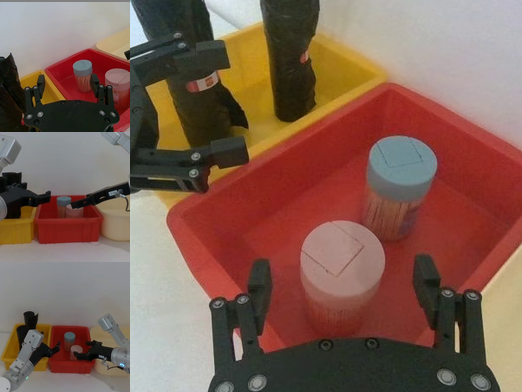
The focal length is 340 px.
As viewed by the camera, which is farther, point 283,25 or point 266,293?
point 283,25

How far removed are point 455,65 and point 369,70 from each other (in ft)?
0.27

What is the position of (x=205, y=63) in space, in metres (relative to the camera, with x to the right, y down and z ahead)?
(-0.075, -0.083, 0.213)

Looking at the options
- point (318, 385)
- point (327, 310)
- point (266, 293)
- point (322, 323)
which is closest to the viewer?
point (318, 385)

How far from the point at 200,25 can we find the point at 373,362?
0.25m

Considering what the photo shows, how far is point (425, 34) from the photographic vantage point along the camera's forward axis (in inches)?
11.77

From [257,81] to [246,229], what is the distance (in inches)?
8.38

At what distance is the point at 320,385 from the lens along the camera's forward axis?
9.7cm

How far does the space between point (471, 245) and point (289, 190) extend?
0.16 meters

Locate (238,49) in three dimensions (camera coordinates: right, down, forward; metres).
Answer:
(-0.097, -0.163, 0.376)

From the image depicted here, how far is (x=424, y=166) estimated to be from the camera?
0.24 m

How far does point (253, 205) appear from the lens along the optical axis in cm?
27.6

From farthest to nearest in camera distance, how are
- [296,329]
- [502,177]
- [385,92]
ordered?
1. [385,92]
2. [502,177]
3. [296,329]

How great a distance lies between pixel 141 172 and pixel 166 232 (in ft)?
0.48

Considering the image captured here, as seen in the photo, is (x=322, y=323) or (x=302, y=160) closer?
(x=322, y=323)

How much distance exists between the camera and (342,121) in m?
0.29

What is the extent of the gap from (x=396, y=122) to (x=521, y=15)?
0.13 m

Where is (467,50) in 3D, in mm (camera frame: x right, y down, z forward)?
(118, -121, 279)

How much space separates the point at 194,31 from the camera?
0.24 metres

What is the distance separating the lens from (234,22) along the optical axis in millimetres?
520

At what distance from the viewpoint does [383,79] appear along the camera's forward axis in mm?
324

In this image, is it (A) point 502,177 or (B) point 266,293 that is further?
(A) point 502,177

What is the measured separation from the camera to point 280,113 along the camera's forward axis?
373mm
